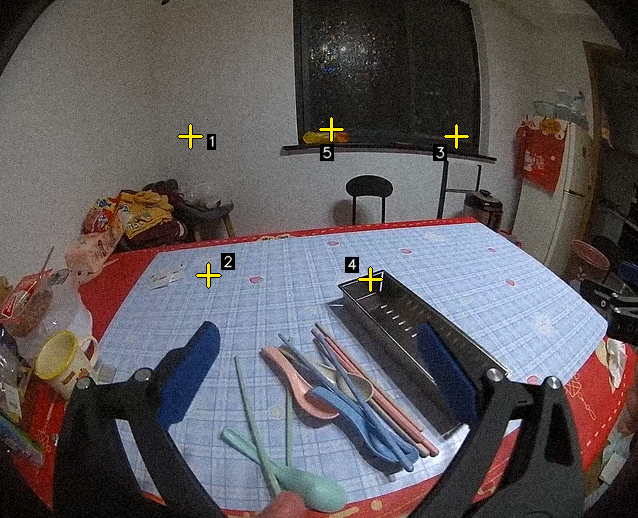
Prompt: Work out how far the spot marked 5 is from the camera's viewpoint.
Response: 131.2cm.

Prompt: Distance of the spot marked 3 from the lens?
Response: 147.2cm.

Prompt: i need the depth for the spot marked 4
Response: 41.7cm.

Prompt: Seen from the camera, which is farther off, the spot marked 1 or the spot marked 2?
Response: The spot marked 1.

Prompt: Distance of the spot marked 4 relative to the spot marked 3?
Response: 169.1cm.

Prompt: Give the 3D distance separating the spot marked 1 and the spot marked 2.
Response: 101.8cm.

